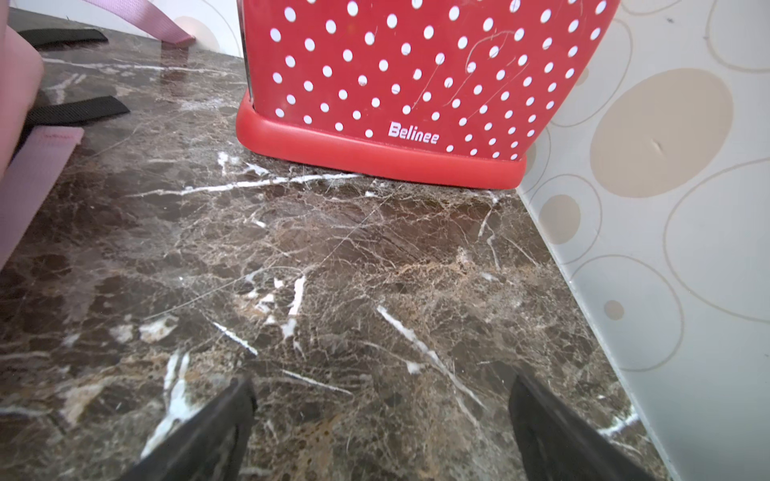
sideways offset of the toaster at column 416, row 75 from fingertips - right by 2 centimeters
